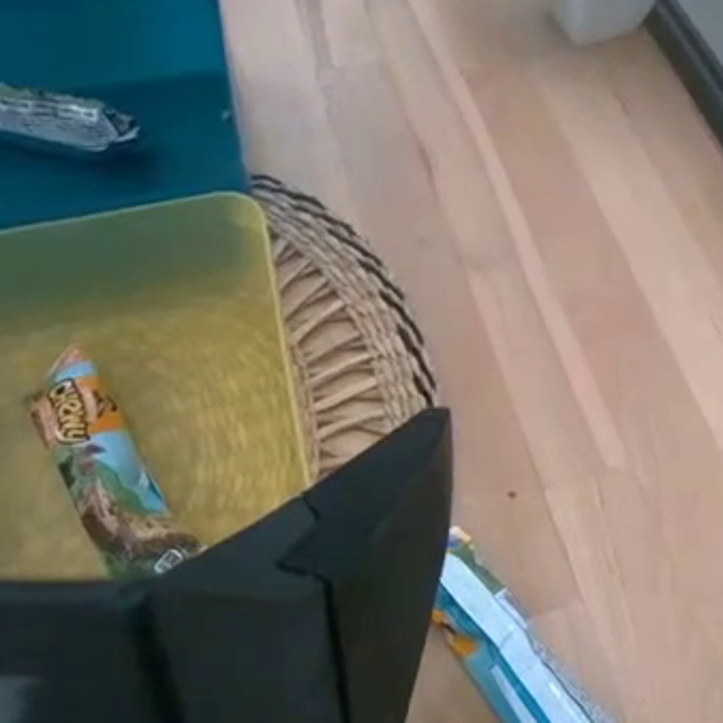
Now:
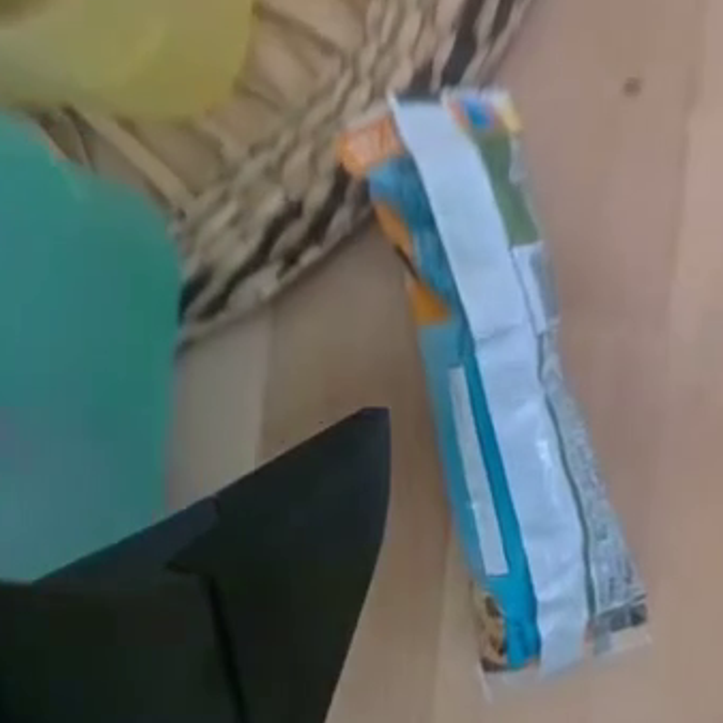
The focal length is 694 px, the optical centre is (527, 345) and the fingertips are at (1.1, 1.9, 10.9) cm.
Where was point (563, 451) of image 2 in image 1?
[563, 684]
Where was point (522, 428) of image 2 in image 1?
[538, 679]
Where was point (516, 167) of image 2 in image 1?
[477, 557]
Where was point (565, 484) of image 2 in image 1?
[572, 702]
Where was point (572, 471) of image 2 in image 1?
[572, 694]
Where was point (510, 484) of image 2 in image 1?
[547, 714]
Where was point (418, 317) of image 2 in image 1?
[462, 654]
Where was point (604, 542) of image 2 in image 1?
out of view
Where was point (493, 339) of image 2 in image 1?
[505, 641]
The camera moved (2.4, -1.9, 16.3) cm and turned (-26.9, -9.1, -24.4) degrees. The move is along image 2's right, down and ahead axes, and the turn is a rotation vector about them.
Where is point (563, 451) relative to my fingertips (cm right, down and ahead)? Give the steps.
Match in image 1: (563, 684)
Lens distortion: small
With the camera's turn undone = (563, 684) rotated by (26.9, 9.1, 24.4) degrees = (599, 353)
Disparity in y = 353 - 451 = -98 px
Pixels from centre = 353 - 345 = 8 px
Depth = (focal length · move down - pixels from centre · move ahead) / disparity = (694 · (-1.9) - 8 · 16.3) / (-98) = (-1318.6 - 130.4) / (-98) = -1449 / (-98) = 14.8 cm
Right of the camera = (x - centre x) · depth / focal length = (563 - 527) · 14.8 / 694 = 0.8 cm
Down from the camera = (y - centre y) · depth / focal length = (451 - 345) · 14.8 / 694 = 2.3 cm
Offset = (right, down, depth) - fingertips = (0.8, 2.3, 14.8) - (1.1, 1.9, 10.9) = (-0.3, 0.4, 3.9) cm
Between the fingers? no
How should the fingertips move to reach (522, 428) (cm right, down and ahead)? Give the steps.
Match in image 1: (538, 679)
Lens distortion: small
With the camera's turn undone = (538, 679) rotated by (26.9, 9.1, 24.4) degrees = (580, 339)
Disparity in y = 339 - 428 = -89 px
Pixels from centre = 339 - 345 = -6 px
Depth = (focal length · move down - pixels from centre · move ahead) / disparity = (694 · (-1.9) - (-6) · 16.3) / (-89) = (-1318.6 - (-97.8)) / (-89) = -1220.8 / (-89) = 13.7 cm
Right of the camera = (x - centre x) · depth / focal length = (522 - 527) · 13.7 / 694 = -0.1 cm
Down from the camera = (y - centre y) · depth / focal length = (428 - 345) · 13.7 / 694 = 1.6 cm
Offset = (right, down, depth) - fingertips = (-0.1, 1.6, 13.7) - (1.1, 1.9, 10.9) = (-1.2, -0.3, 2.8) cm
Between the fingers? no
